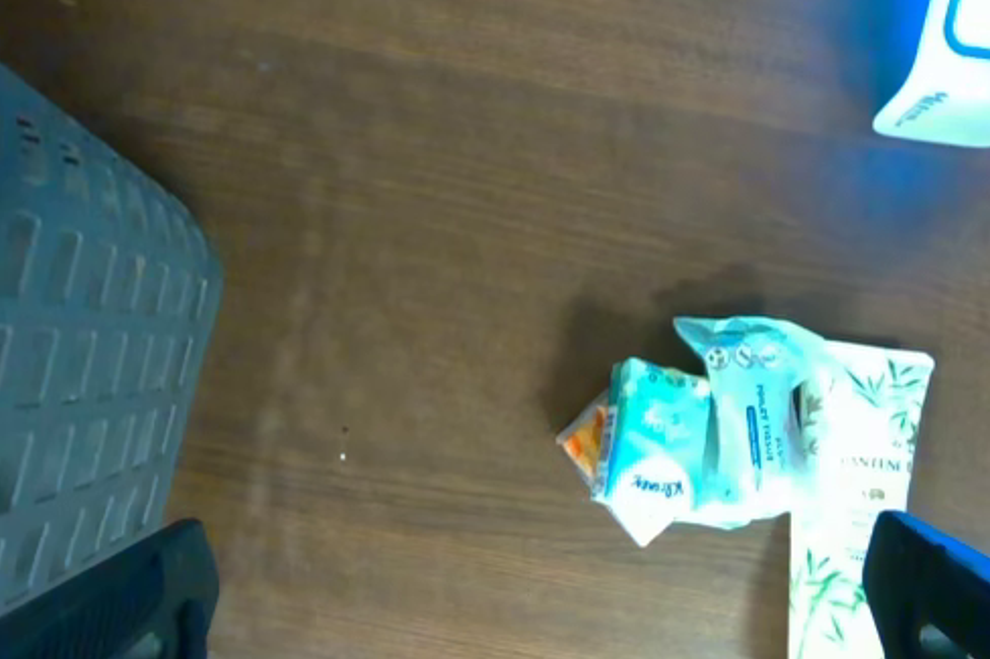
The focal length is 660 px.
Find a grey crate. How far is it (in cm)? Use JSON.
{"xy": [59, 274], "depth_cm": 22.9}
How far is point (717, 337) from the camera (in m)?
0.36
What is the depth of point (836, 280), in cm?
39.8
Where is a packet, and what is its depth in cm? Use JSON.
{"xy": [757, 351], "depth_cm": 35.4}
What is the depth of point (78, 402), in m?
0.26
